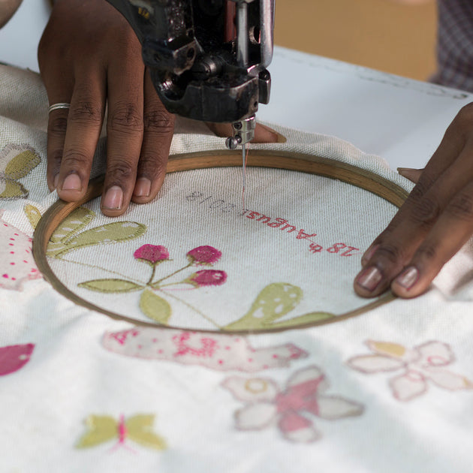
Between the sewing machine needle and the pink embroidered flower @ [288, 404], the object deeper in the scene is the sewing machine needle.
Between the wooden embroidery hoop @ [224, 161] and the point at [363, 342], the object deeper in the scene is the wooden embroidery hoop @ [224, 161].
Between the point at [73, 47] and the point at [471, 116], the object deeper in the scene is the point at [73, 47].
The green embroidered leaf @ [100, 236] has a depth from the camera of 0.508 m.
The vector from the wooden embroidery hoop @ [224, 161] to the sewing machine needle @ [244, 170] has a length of 0.069 m.
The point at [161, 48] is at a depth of 0.452 m.
